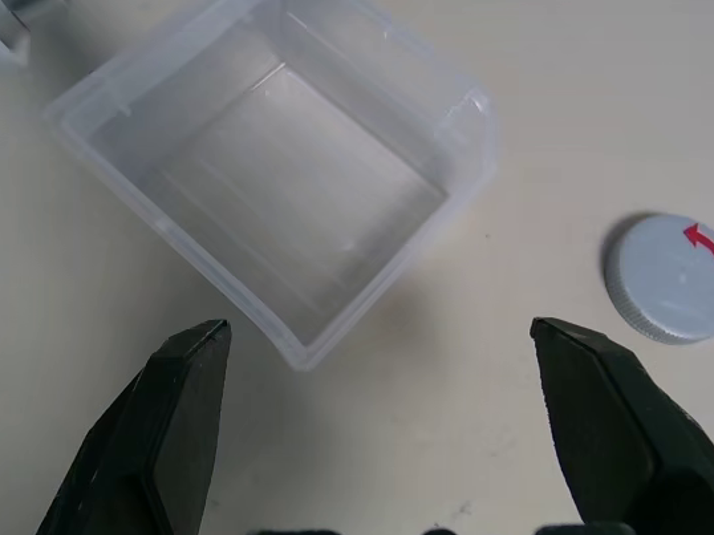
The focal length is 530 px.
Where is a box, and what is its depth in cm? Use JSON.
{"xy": [278, 190], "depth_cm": 19.4}
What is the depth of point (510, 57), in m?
0.220
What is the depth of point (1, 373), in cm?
17.2
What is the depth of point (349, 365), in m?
0.179
